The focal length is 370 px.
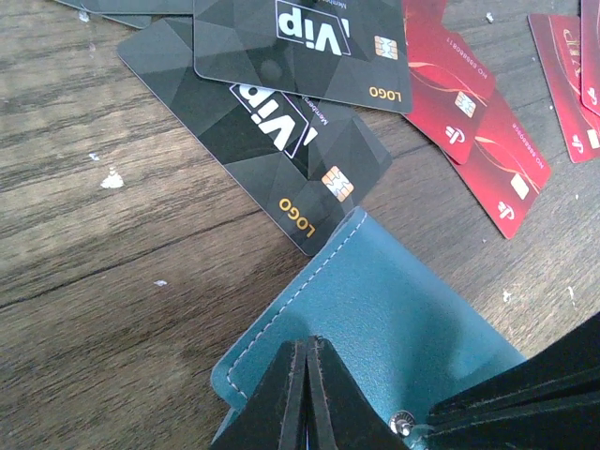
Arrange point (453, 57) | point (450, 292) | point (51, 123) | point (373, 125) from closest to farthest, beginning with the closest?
point (51, 123), point (450, 292), point (373, 125), point (453, 57)

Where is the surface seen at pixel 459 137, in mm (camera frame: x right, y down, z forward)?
(68, -40, 159)

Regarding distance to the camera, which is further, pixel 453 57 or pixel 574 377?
pixel 453 57

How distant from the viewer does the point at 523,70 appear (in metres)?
0.189

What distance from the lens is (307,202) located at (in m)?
0.123

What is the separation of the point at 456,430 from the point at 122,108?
0.403ft

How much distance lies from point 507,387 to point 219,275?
7.9 cm

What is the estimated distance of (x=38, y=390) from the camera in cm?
8.5

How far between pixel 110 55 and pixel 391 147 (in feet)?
0.325

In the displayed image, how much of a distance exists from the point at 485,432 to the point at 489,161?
0.121m

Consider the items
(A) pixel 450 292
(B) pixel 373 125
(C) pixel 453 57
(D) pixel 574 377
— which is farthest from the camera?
(C) pixel 453 57

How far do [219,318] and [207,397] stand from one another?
2.2cm

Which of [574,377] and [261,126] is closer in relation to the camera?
[574,377]

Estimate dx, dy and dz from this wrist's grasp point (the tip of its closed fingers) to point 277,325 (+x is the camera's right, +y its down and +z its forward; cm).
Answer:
(-0.8, -0.9, 0.1)

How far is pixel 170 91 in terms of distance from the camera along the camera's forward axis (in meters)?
0.109

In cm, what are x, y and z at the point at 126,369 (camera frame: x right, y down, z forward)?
(-4.6, 3.6, 9.4)

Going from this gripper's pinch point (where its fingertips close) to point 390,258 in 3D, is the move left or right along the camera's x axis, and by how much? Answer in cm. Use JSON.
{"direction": "right", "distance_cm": 2.6}

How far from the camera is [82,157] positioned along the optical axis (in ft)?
0.317

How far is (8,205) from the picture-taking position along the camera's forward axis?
8.8 cm

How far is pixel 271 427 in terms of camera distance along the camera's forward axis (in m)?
0.056

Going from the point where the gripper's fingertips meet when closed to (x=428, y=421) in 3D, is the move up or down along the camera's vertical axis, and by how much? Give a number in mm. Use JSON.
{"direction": "down", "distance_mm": 19}

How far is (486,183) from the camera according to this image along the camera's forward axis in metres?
0.163

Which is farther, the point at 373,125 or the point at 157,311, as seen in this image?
the point at 373,125

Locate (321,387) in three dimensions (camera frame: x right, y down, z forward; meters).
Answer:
(0.003, 0.030, 0.069)

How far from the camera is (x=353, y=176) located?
0.132 meters

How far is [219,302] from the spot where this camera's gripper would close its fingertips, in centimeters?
3.0

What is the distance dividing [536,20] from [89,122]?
0.756 ft
